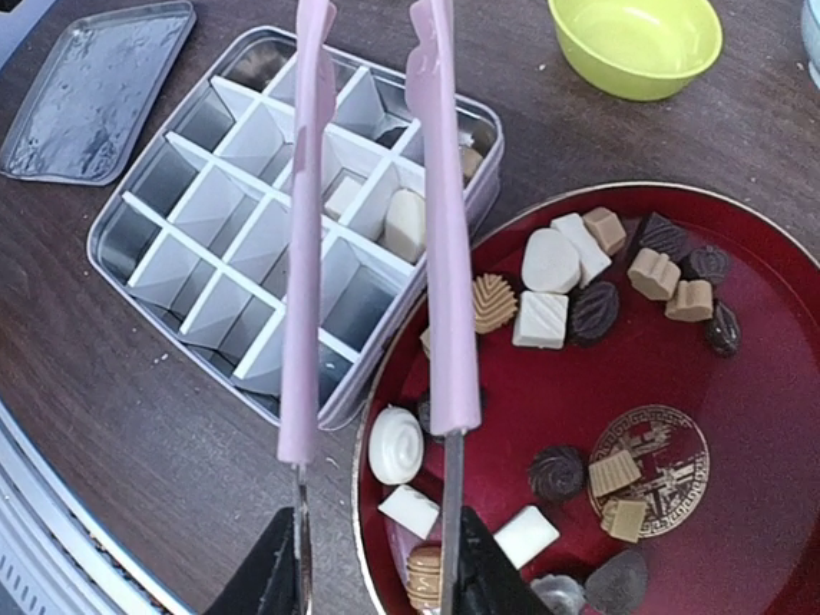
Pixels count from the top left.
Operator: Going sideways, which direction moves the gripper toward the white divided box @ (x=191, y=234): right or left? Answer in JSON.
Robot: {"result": "left"}
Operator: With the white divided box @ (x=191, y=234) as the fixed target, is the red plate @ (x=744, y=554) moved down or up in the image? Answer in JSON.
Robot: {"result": "up"}
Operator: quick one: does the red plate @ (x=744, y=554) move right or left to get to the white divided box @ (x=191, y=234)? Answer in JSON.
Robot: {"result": "left"}
